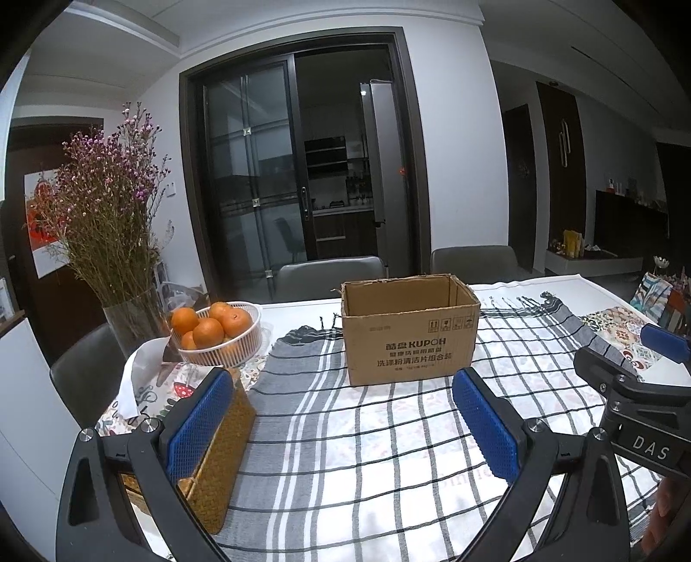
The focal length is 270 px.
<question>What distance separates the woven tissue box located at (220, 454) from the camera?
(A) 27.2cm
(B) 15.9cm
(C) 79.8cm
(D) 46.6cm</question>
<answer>A</answer>
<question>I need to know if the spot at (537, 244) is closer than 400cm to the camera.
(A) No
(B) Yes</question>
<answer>B</answer>
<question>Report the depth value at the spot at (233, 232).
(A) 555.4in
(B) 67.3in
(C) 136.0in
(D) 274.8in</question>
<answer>B</answer>
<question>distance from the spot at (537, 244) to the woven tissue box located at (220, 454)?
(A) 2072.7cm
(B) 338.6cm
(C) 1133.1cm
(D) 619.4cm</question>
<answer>B</answer>
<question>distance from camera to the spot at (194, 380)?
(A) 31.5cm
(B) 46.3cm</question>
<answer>A</answer>
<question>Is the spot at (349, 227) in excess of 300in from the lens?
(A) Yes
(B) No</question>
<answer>B</answer>
